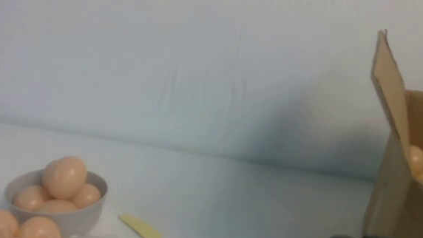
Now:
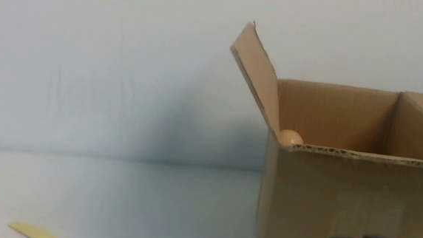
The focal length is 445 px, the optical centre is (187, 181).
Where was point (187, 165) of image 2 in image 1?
[291, 169]
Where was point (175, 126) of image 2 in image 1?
[282, 129]
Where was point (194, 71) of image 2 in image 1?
[309, 73]
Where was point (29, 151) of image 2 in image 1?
[139, 144]
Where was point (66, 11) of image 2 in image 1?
[185, 11]
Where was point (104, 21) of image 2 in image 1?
[221, 21]
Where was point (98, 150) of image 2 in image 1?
[203, 147]
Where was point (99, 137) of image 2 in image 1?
[205, 134]
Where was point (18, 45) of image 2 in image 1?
[138, 43]
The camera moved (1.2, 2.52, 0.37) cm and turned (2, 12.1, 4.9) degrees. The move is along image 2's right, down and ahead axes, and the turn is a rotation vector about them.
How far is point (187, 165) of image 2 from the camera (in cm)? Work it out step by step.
Same point in image 1: (291, 169)
Lens distortion: small
Without the rotation = (291, 169) rotated by (-2, -12.1, -4.9) degrees = (195, 180)
Parallax in y = 180 - 165 = 15 px
Pixels from centre = 180 - 181 = -1 px
Depth = (focal length * move down - pixels from centre * move ahead) / parallax = (445 * 2.52 - (-1) * 0.37) / 15 = (1121.4 - (-0.37)) / 15 = 1121.77 / 15 = 74.8 cm
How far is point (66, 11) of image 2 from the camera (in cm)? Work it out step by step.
Same point in image 1: (185, 11)
Lens distortion: small
Without the rotation = (185, 11) rotated by (-2, -12.1, -4.9) degrees = (76, 29)
Parallax in y = 29 - 11 = 18 px
Pixels from centre = 29 - 181 = -152 px
Depth = (focal length * move down - pixels from centre * move ahead) / parallax = (445 * 2.52 - (-152) * 0.37) / 18 = (1121.4 - (-56.24)) / 18 = 1177.64 / 18 = 65.4 cm
